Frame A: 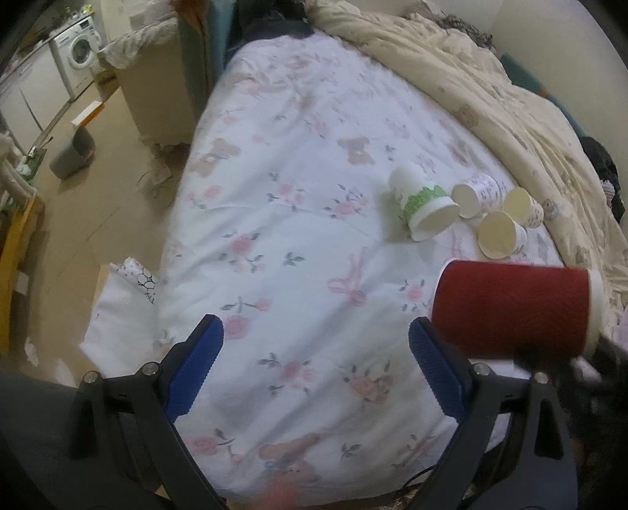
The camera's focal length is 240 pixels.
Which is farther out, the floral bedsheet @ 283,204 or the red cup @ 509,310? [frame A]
The floral bedsheet sits farther back.

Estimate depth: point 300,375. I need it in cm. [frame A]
Depth: 19.4 cm.

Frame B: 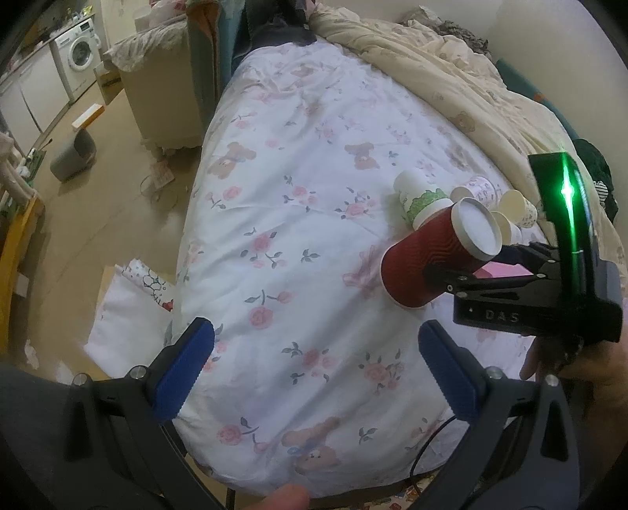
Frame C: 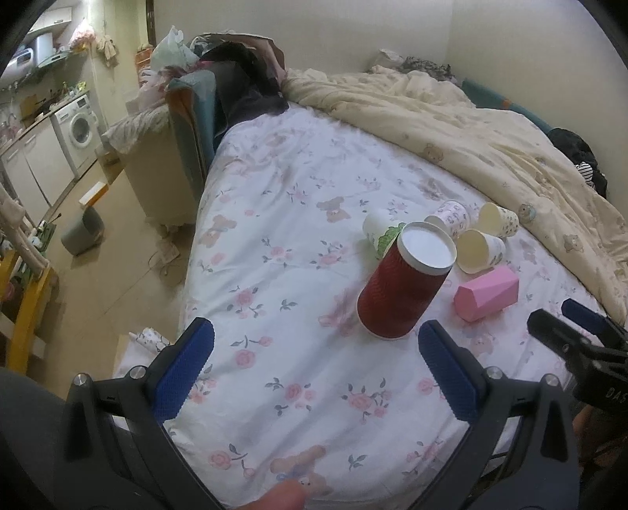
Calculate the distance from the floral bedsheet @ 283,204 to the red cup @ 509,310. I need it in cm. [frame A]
Approximately 24.2 cm.

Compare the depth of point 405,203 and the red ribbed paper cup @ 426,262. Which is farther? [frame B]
I'd go with point 405,203.

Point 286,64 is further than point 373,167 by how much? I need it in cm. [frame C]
It's 64.1 cm deeper.

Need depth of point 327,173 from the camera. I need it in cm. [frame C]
Around 48.9 cm.

